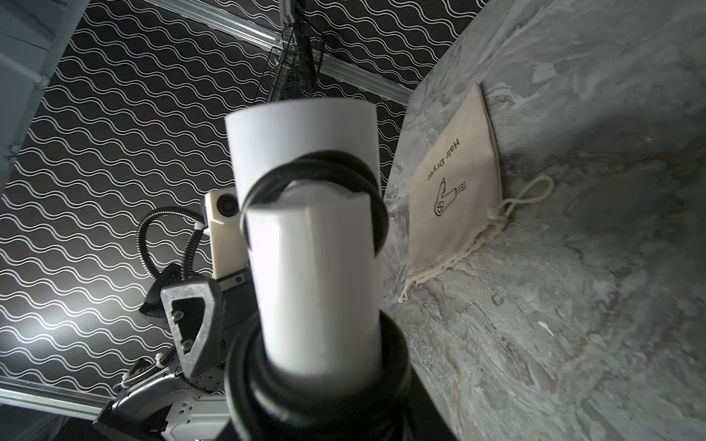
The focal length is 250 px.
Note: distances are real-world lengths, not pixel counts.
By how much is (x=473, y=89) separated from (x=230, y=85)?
0.662 m

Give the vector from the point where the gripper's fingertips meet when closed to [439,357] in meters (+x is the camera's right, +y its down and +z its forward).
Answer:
(0.121, 0.112, 0.209)

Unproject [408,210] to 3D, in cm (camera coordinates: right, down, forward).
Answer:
(14.2, -1.1, 52.7)

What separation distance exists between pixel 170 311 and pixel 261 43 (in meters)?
0.790

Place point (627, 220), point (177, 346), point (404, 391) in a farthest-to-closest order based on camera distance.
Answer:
point (177, 346) → point (627, 220) → point (404, 391)

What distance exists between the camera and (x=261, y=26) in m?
0.725

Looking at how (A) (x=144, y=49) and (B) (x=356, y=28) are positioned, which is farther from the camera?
(A) (x=144, y=49)

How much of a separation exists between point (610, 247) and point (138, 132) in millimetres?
937

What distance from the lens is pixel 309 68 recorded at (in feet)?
2.204

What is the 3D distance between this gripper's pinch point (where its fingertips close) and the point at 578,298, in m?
0.191

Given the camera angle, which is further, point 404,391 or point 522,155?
point 522,155

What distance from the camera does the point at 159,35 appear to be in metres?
0.706

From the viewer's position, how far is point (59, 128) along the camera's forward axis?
0.649 metres

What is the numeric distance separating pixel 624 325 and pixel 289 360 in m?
0.209

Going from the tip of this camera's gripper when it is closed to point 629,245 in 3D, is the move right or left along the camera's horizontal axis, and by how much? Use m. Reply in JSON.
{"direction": "right", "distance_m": 0.187}

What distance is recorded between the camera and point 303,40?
642mm

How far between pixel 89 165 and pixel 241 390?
892 millimetres

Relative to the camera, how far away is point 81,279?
640 millimetres

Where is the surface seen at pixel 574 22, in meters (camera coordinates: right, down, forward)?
(0.235, -0.181, 0.247)

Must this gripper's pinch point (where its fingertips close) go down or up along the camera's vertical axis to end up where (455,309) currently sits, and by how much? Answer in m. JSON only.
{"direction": "down", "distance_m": 0.056}

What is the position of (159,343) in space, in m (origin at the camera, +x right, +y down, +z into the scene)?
(-0.490, 0.321, 0.663)

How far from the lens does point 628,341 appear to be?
0.486ft

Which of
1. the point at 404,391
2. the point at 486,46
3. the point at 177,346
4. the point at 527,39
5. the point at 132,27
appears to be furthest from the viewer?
the point at 132,27

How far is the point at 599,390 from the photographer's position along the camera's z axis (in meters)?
0.155

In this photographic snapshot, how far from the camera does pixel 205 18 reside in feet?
2.367

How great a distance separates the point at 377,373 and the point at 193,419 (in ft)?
1.578

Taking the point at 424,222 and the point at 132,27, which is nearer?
the point at 424,222
